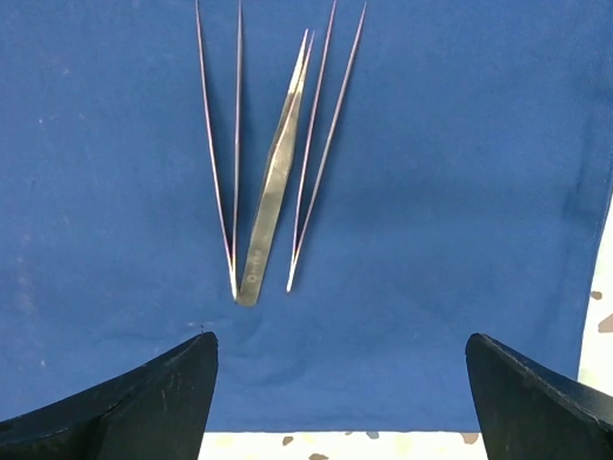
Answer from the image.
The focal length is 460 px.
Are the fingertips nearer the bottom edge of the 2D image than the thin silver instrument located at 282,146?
Yes.

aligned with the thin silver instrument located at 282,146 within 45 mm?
Yes.

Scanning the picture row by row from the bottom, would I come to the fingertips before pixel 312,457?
No.

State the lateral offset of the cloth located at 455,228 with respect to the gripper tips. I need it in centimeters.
Estimate: 5.4 cm right.

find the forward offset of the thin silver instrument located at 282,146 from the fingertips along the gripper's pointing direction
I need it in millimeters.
Roughly 97 mm ahead of the tips.

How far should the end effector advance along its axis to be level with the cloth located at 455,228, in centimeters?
8.4 cm along the approach axis.

